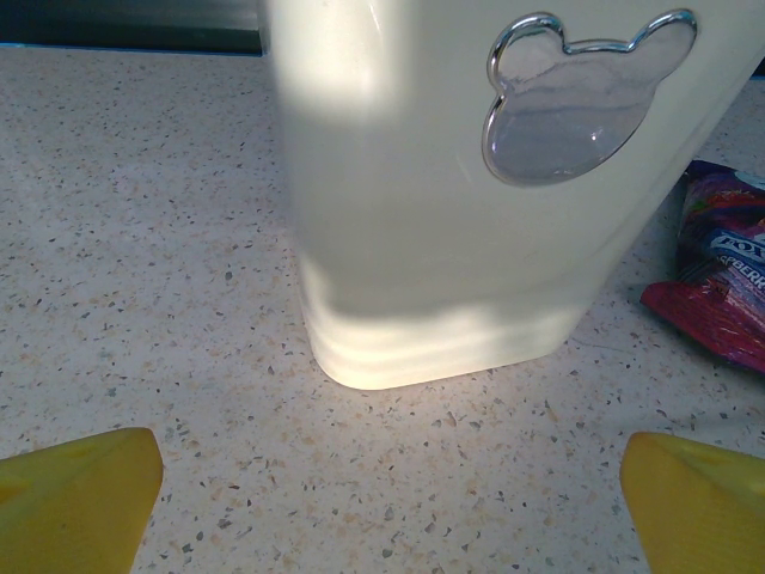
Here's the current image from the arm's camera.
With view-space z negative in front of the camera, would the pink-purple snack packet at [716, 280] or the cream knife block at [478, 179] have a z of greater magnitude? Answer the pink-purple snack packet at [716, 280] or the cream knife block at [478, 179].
The pink-purple snack packet.
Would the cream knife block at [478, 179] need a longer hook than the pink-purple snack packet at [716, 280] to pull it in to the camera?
No.
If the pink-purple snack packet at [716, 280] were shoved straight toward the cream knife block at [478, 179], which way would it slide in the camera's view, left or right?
Left.
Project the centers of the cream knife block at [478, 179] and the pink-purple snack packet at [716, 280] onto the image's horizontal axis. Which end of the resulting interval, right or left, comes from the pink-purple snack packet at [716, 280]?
Right.
